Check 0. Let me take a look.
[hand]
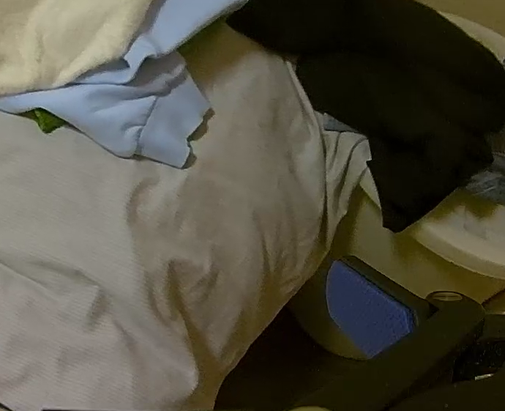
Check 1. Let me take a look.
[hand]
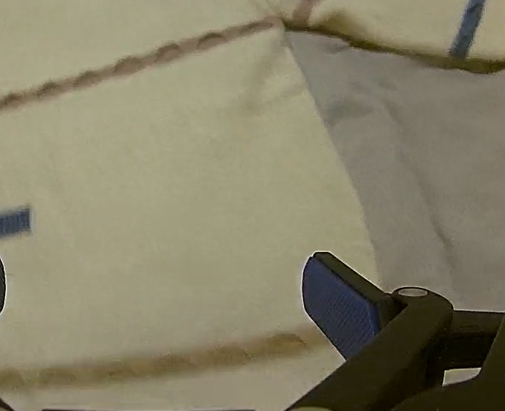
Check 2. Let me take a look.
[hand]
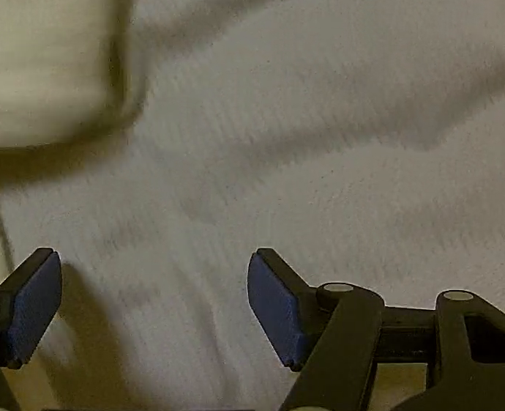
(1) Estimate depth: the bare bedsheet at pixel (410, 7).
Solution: 15.1 cm
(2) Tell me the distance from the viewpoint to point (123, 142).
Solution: 14.6 cm
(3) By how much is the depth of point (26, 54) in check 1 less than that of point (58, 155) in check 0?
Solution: 8.4 cm
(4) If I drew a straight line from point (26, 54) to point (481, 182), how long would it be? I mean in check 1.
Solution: 36.3 cm
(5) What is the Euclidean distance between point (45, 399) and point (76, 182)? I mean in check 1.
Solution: 15.4 cm
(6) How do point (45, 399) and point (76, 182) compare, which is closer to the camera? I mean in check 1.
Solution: point (45, 399)
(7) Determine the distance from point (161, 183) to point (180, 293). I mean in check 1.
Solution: 7.8 cm
